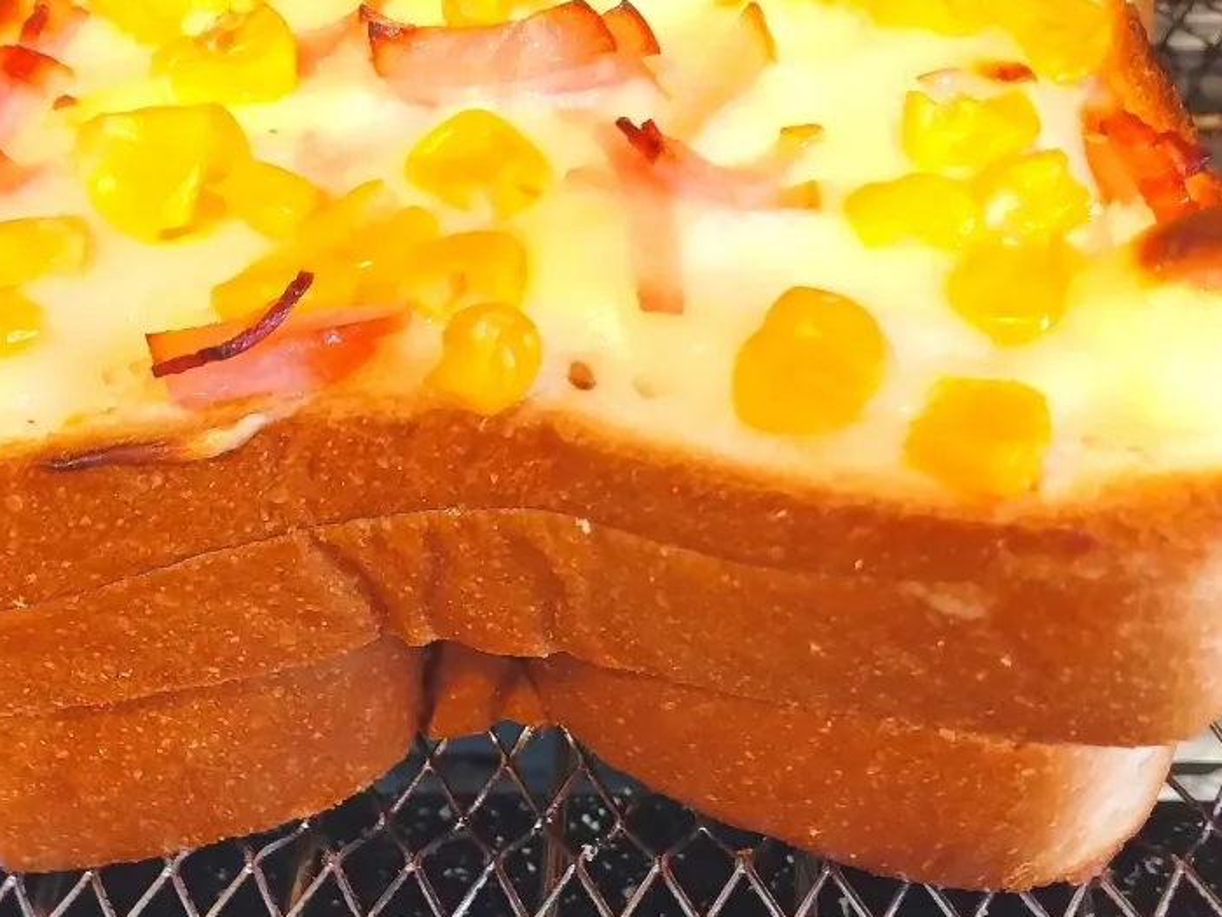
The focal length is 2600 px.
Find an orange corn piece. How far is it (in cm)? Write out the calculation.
Pixel: (809, 365)
Endpoints: (742, 421), (870, 313)
Apparent size = √((870 - 742)² + (421 - 313)²) = 167 px
True size ≈ 1.4 cm
Distance from the camera = focal length × true size / apparent size = 2600 × 1.4 / 167 = 21.8 cm
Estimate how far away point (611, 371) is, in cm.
22.8
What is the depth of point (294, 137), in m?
0.243
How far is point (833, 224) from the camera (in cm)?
22.9
